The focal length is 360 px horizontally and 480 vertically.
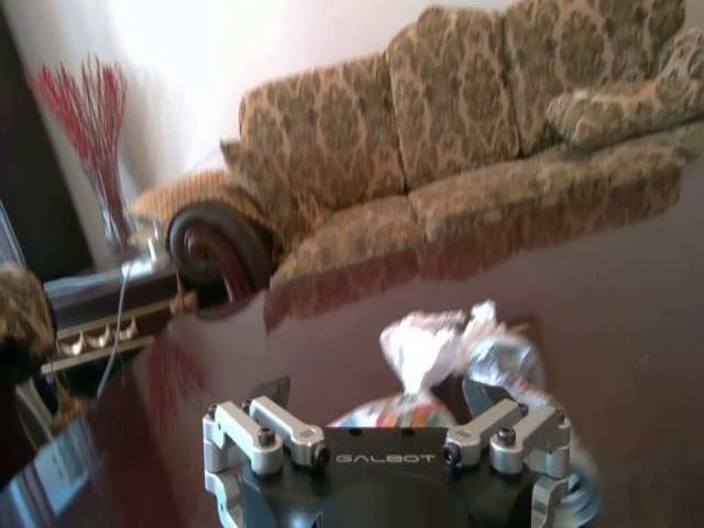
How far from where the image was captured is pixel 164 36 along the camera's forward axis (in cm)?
184.4

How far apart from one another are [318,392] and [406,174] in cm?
132.5

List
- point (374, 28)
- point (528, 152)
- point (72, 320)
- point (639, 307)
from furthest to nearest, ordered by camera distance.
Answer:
1. point (374, 28)
2. point (528, 152)
3. point (72, 320)
4. point (639, 307)

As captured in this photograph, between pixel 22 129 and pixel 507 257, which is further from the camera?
pixel 22 129

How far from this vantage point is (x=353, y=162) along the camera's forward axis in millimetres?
1625

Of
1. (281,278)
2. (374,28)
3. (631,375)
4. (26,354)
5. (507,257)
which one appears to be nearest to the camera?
(631,375)

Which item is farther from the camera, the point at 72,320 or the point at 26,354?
the point at 72,320

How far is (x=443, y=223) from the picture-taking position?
3.557 ft

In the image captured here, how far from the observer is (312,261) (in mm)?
1136

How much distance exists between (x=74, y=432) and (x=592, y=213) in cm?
82.8

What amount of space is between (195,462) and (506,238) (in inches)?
21.45

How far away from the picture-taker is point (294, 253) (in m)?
1.205

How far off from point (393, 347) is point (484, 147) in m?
1.390

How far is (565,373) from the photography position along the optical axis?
31.2 centimetres

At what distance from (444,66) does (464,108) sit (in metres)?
0.164

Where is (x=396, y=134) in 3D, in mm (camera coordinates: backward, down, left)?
(-1624, -458, -185)

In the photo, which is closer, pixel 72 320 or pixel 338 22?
pixel 72 320

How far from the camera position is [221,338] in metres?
0.612

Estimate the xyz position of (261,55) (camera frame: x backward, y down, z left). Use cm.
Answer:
(-184.6, -83.0, 49.1)

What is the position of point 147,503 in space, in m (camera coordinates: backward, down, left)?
(-0.320, 0.159, 0.188)

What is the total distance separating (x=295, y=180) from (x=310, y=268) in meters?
0.566

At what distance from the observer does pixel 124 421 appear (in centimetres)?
45.7

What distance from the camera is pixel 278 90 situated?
5.366ft
